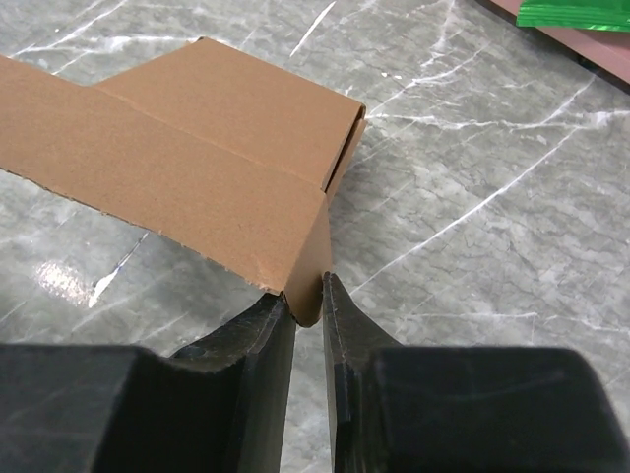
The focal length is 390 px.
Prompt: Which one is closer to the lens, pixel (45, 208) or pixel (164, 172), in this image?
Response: Pixel (164, 172)

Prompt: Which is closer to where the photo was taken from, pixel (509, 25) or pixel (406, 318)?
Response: Pixel (406, 318)

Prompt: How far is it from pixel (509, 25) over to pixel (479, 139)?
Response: About 11.0 cm

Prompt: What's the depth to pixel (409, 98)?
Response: About 29.9 cm

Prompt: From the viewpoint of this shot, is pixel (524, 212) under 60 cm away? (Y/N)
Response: Y

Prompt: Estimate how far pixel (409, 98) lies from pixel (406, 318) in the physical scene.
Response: About 16.7 cm

